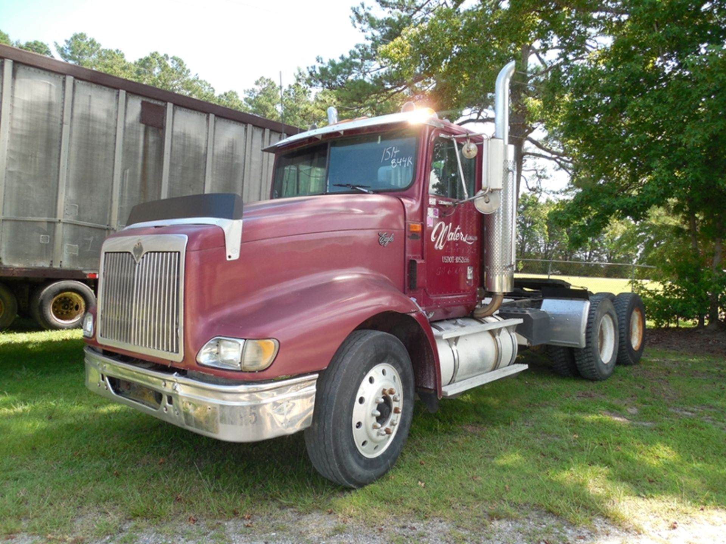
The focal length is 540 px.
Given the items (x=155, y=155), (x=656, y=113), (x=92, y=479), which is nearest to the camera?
(x=92, y=479)

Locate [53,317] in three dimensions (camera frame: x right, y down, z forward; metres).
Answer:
(-4.65, 0.68, 8.07)

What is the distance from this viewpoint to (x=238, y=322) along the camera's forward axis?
3.04 meters

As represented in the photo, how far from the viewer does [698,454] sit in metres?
4.14

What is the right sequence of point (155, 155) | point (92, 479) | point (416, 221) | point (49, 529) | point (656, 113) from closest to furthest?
point (49, 529), point (92, 479), point (416, 221), point (155, 155), point (656, 113)

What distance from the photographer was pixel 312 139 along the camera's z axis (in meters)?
4.92

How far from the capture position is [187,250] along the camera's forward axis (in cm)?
304

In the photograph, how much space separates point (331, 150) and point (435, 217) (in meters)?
1.11

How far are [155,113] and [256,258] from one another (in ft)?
14.1

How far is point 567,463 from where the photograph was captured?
389 cm

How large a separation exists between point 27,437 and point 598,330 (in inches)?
239

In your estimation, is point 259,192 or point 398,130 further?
point 259,192

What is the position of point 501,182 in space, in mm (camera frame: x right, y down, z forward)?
(1126, -732, 4387)

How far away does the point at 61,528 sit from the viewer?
9.44 feet

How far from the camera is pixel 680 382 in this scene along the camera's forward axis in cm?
660

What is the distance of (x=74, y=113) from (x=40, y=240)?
146 centimetres

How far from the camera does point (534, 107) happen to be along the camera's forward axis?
14500 millimetres

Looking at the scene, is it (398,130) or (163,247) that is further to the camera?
(398,130)

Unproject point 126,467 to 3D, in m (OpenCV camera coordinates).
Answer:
(-1.61, 1.33, 3.67)

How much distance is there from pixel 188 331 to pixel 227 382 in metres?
0.36

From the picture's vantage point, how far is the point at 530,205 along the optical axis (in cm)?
4816

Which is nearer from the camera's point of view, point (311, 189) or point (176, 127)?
point (311, 189)

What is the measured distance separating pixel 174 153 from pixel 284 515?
5.10m
